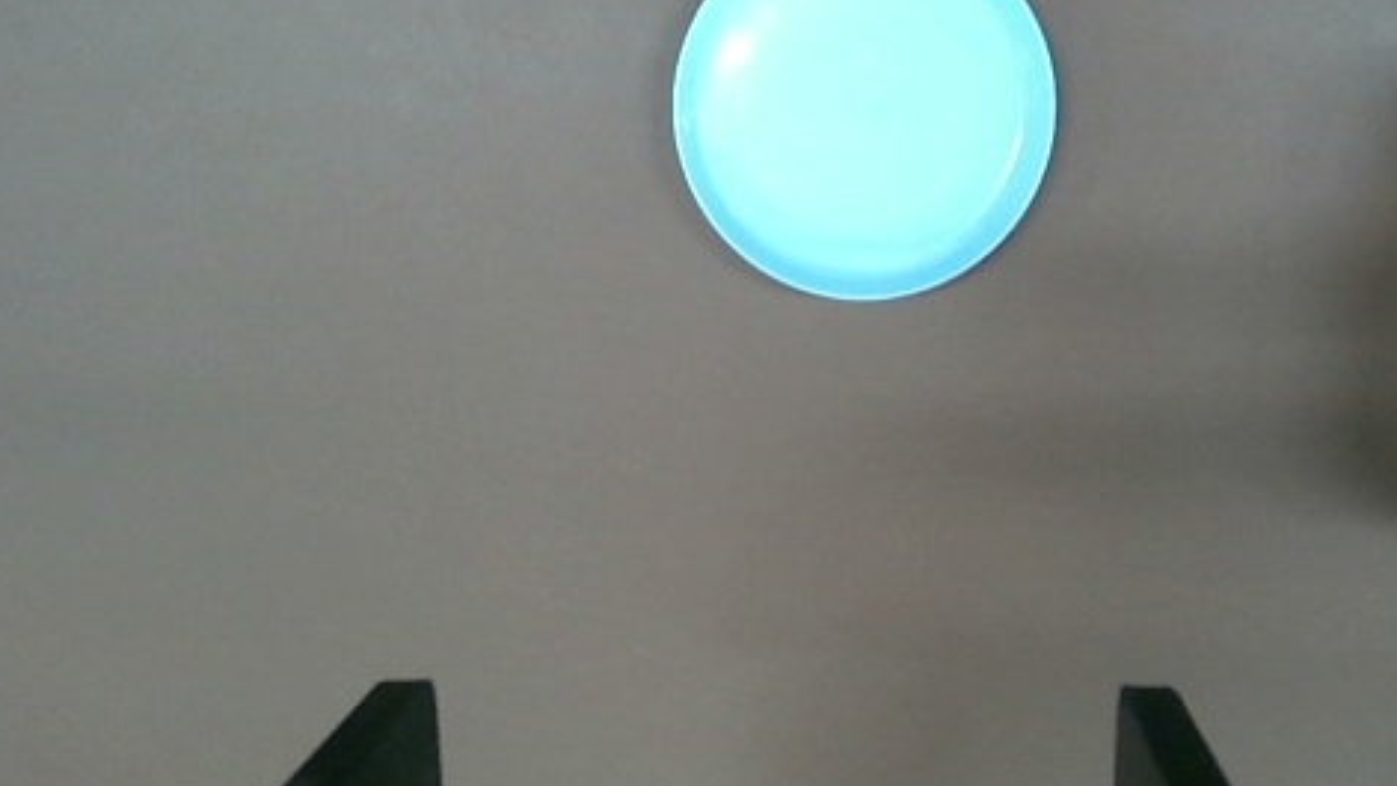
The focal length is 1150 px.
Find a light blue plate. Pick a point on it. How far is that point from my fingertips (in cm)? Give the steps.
Where the fingertips would meet: at (776, 749), depth ≈ 16.4 cm
Light blue plate: at (861, 78), depth ≈ 56.8 cm
Ahead = object depth - fingertip depth = 56.8 - 16.4 = 40.4 cm
Right of the fingertips ≈ 1.7 cm
Down from the fingertips ≈ -17.9 cm
Straight-line distance = √(ahead² + right² + down²) = √(40.4² + 1.7² + (-17.9)²) = 44.2 cm
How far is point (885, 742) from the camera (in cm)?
63.5
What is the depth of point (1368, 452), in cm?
61.3
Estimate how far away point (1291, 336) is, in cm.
60.2
